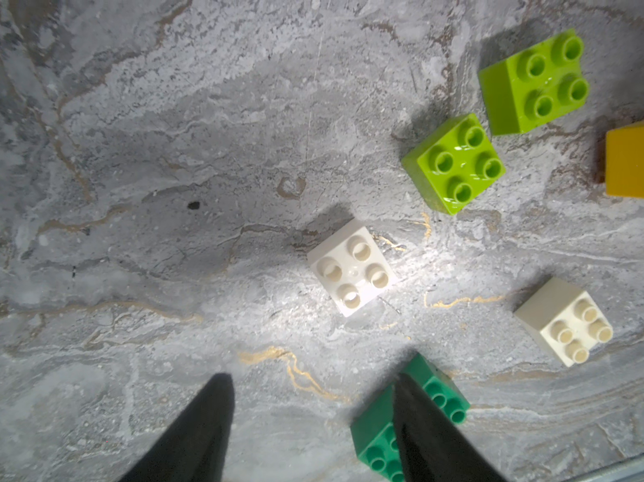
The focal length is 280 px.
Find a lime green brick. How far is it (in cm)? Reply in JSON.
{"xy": [534, 86], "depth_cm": 12.2}
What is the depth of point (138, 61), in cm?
12.5
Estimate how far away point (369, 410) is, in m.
0.17
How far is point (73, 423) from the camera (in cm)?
16.0
